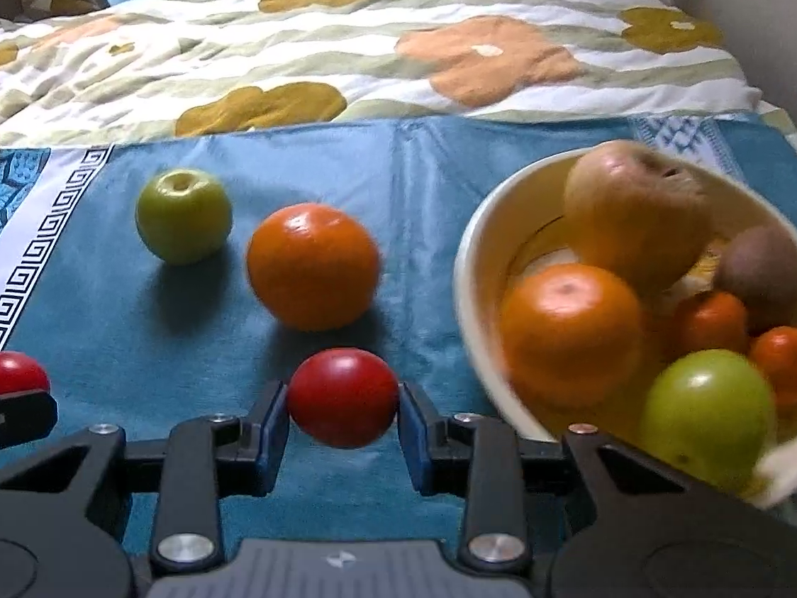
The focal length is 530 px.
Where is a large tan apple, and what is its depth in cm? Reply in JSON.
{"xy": [637, 212], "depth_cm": 18.9}
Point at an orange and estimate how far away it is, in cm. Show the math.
Position in the image: (314, 260)
Edge pixels: (266, 218), (362, 314)
Size in the image = sqrt((362 - 266)^2 + (314 - 218)^2) = 136 px
Real size: about 6.0 cm
Depth = focal length * real size / size in the image = 530 * 6.0 / 136 = 23.4 cm
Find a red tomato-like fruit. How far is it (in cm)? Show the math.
Position in the image: (345, 391)
Edge pixels: (342, 347), (342, 447)
Size in the image = 447 - 347 = 100 px
Real size: about 2.6 cm
Depth = focal length * real size / size in the image = 530 * 2.6 / 100 = 13.8 cm
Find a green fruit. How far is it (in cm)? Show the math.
Position in the image: (184, 212)
Edge pixels: (137, 231), (229, 200)
Size in the image = sqrt((229 - 137)^2 + (231 - 200)^2) = 97 px
Real size: about 5.2 cm
Depth = focal length * real size / size in the image = 530 * 5.2 / 97 = 28.4 cm
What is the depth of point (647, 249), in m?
0.191
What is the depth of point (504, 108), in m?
0.681
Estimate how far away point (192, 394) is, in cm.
23.4
